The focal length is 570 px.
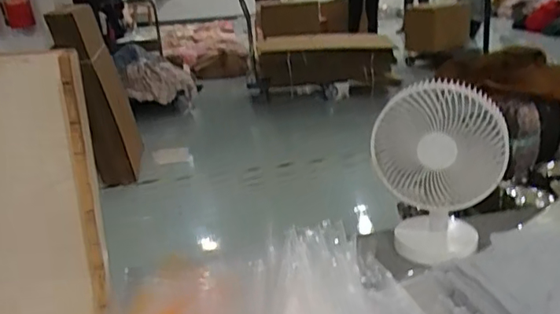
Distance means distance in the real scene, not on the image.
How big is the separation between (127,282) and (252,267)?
0.609 ft

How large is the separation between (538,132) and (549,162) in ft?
0.48

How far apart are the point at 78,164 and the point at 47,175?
0.05m

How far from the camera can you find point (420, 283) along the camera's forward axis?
0.79 m

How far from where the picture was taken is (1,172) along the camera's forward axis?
0.75 m

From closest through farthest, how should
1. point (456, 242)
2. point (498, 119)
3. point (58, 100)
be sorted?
1. point (58, 100)
2. point (498, 119)
3. point (456, 242)

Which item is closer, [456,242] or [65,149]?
[65,149]

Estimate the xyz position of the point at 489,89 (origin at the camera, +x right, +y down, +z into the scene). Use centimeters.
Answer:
(43.0, -14.0, 117.6)

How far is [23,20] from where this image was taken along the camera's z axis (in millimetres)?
2354

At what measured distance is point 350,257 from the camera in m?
0.79

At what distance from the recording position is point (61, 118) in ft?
2.22

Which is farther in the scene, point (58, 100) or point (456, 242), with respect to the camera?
point (456, 242)

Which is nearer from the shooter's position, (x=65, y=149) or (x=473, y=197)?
(x=65, y=149)

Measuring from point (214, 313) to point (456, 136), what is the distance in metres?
0.40

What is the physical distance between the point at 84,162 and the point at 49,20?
1.82 metres

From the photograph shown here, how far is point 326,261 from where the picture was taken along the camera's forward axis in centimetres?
77.1

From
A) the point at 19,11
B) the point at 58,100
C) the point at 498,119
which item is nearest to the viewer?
the point at 58,100

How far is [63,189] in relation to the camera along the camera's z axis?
772 mm

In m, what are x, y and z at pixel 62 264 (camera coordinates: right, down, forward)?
(-0.322, 0.160, 0.849)

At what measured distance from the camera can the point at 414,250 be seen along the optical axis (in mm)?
898

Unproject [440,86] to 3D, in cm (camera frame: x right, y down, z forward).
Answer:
(22.1, -9.7, 79.3)

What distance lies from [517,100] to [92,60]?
2.02 m

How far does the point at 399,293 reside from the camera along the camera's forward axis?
2.422 ft
